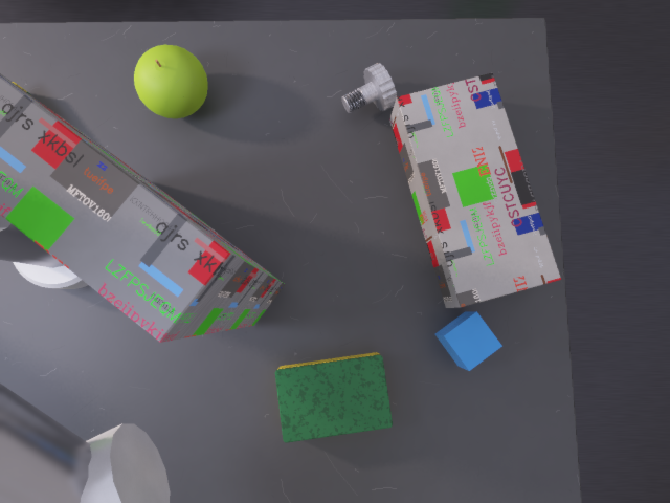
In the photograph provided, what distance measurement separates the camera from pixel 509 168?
46.4 cm

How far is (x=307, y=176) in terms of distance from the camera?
522 mm

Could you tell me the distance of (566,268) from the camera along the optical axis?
1123mm

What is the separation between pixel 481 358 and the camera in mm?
458

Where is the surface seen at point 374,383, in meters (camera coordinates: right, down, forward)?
(0.038, 0.128, 0.460)

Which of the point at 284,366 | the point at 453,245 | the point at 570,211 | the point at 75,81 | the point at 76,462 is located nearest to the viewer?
the point at 76,462

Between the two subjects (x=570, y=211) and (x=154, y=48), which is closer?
(x=154, y=48)

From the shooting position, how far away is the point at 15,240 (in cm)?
38.0

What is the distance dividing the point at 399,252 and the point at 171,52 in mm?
309

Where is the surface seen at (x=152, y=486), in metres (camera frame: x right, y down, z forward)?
(-0.128, 0.164, 0.330)

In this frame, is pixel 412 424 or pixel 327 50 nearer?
pixel 412 424

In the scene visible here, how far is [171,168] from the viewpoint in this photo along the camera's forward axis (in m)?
0.522

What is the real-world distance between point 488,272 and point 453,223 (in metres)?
0.057

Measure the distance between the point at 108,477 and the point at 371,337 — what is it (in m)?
0.279

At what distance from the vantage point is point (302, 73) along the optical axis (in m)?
0.537

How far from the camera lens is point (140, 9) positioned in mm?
1200

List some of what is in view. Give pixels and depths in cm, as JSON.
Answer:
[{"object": "bolt", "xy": [373, 90], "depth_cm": 50.0}, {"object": "cube", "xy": [468, 340], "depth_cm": 46.0}, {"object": "sponge", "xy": [333, 397], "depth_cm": 45.8}, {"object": "box", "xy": [121, 228], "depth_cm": 23.3}]

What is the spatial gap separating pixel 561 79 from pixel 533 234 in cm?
91.9
